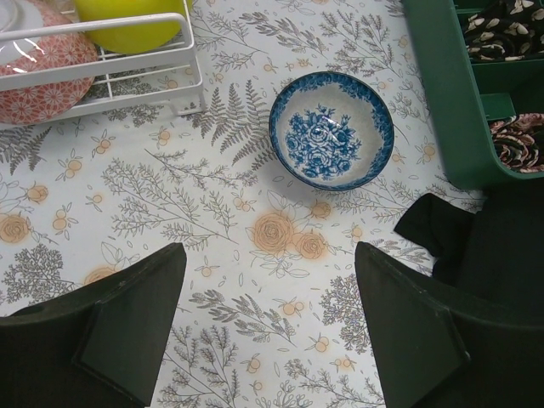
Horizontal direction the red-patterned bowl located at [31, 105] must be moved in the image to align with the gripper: right.
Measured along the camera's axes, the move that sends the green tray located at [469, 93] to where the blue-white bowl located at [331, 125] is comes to 12 centimeters left, 2 centimeters down and 5 centimeters forward.
